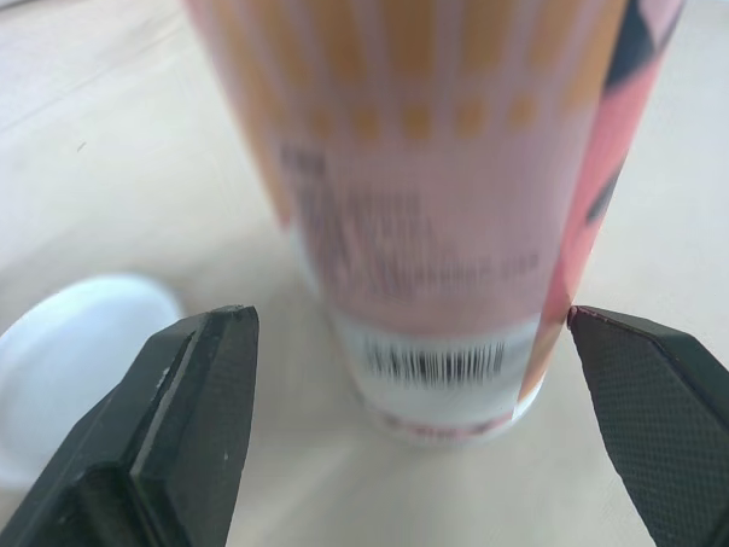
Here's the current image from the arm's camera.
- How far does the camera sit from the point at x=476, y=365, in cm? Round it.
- It's 9 cm away.
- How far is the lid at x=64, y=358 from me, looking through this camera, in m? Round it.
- 0.16 m or so.
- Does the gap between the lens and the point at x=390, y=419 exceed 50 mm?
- Yes
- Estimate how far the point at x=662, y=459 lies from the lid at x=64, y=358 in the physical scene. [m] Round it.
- The distance is about 0.17 m.
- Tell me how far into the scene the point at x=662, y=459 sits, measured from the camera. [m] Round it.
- Roughly 0.07 m from the viewpoint.
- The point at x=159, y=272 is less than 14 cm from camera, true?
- No
